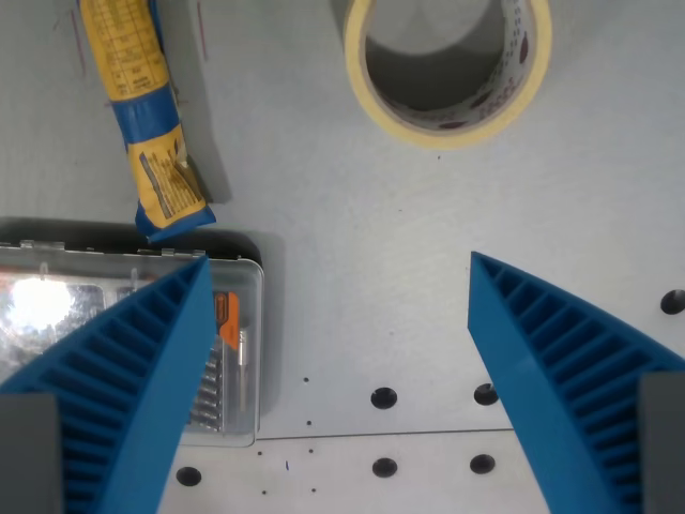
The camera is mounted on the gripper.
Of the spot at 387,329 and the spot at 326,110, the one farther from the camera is the spot at 387,329.
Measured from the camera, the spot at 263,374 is 0.432 meters away.
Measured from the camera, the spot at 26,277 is 0.376 meters away.
